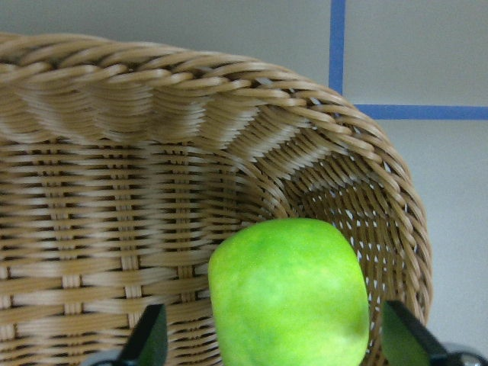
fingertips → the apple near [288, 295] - 1.9 centimeters
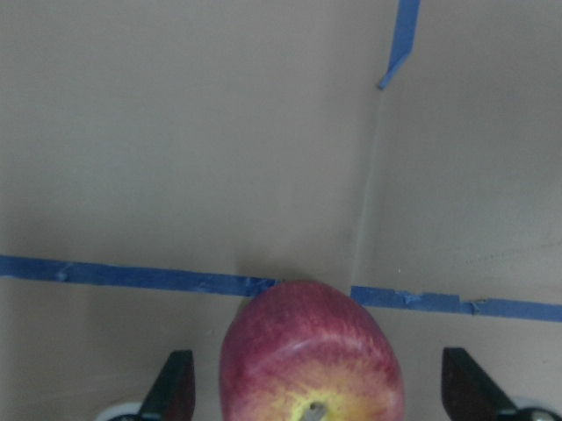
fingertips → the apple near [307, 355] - 0.9 centimeters
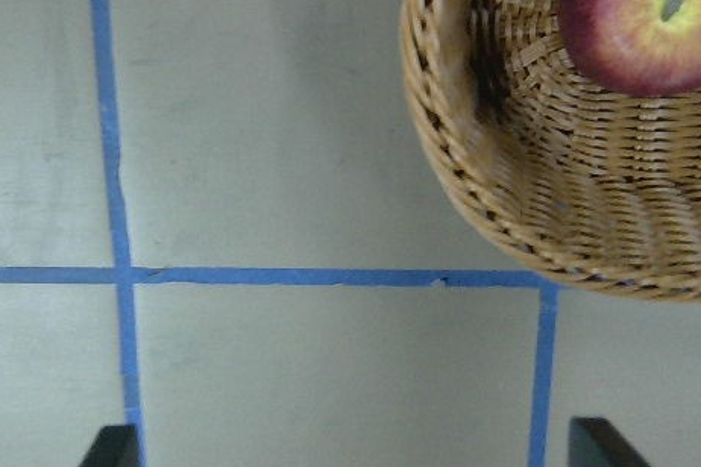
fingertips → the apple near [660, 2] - 21.5 centimeters
